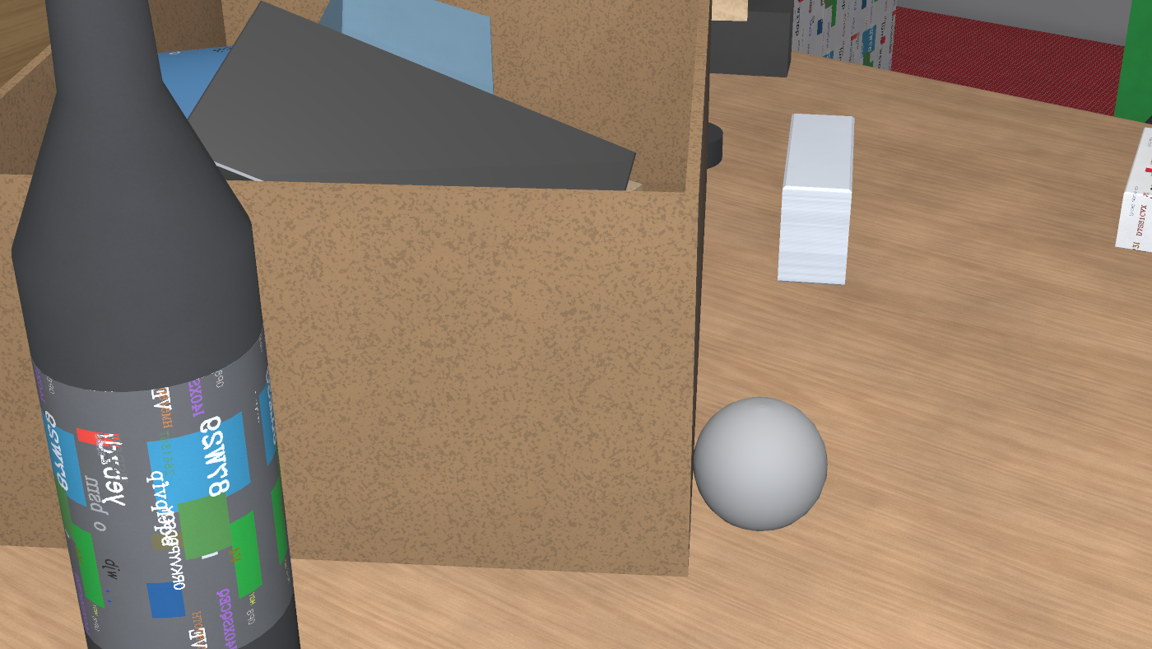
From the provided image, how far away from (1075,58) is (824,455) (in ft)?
11.152

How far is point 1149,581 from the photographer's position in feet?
2.193

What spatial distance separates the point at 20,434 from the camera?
670 mm

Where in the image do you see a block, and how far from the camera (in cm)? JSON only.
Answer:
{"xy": [816, 200], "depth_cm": 87.9}

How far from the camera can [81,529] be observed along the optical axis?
0.551 metres

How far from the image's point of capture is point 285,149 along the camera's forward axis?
2.120ft

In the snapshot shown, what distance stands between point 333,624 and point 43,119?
0.880 ft

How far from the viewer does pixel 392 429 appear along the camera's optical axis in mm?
652

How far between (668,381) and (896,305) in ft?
0.942

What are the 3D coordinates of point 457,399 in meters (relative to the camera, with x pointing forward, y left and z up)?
(0.643, 0.046, -0.030)

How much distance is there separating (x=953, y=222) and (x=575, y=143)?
346 millimetres

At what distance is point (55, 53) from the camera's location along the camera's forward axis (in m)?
0.492

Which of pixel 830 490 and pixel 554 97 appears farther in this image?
pixel 554 97

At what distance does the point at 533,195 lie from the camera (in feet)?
1.962

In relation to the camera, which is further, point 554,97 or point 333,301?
point 554,97

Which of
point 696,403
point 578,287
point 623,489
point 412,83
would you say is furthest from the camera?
point 696,403

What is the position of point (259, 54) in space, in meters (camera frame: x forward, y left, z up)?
(0.678, 0.131, 0.111)

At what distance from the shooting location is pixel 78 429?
527 millimetres
